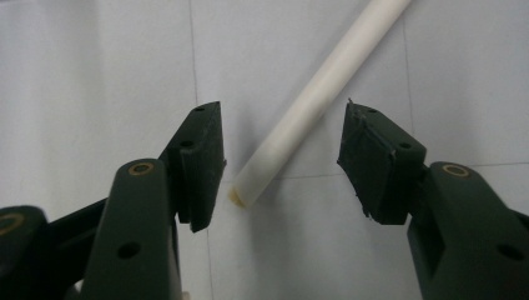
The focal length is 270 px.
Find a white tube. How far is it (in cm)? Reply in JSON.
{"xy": [381, 14], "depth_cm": 10.3}
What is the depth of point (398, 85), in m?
0.11
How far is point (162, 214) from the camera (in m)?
0.06
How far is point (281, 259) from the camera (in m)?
0.12
